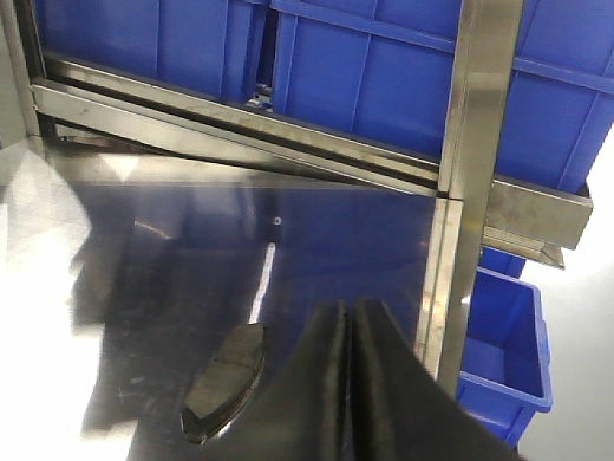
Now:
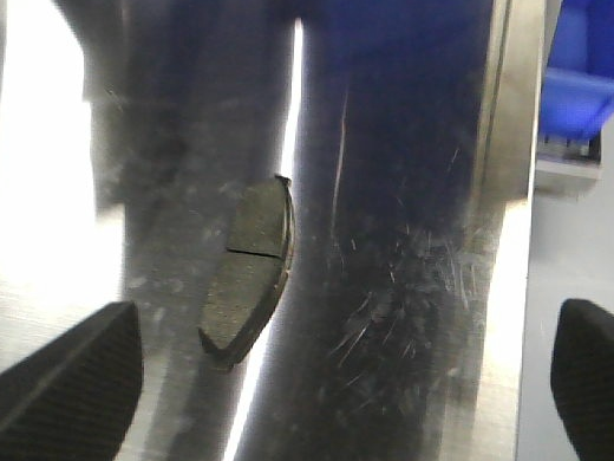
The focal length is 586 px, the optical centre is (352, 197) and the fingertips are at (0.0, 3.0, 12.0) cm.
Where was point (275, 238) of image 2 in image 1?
[254, 356]
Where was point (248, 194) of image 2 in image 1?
[236, 330]
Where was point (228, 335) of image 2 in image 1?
[206, 411]
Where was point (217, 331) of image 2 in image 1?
[199, 407]
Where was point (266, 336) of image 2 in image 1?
[233, 423]
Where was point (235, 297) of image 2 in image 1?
[217, 388]
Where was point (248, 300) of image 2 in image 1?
[227, 391]
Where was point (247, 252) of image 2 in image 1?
[231, 363]
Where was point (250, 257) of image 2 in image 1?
[233, 366]
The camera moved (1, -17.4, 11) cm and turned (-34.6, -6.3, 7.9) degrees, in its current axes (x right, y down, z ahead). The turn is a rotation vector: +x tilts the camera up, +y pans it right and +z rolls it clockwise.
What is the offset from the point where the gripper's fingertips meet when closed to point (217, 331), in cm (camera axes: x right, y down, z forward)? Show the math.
Same point in image 1: (199, 407)
Lens distortion: small
Without the rotation = (199, 407) rotated by (34.6, 6.3, -7.9) degrees = (276, 55)
Parallax in y = 55 - 331 = -276 px
Pixels from centre = 55 - 197 = -142 px
Depth = (focal length * move down - pixels from centre * move ahead) / parallax = (586 * (-17.4) - (-142) * 11) / (-276) = (-10196.4 - (-1562)) / (-276) = -8634.4 / (-276) = 31.3 cm
Right of the camera = (x - centre x) * depth / focal length = (217 - 352) * 31.3 / 586 = -7.2 cm
Down from the camera = (y - centre y) * depth / focal length = (331 - 197) * 31.3 / 586 = 7.2 cm
Offset = (right, down, depth) - fingertips = (-7.2, 7.2, 31.3) - (0.0, 3.0, 12.0) = (-7.2, 4.2, 19.3) cm
Would the fingertips close on that exact spot? no
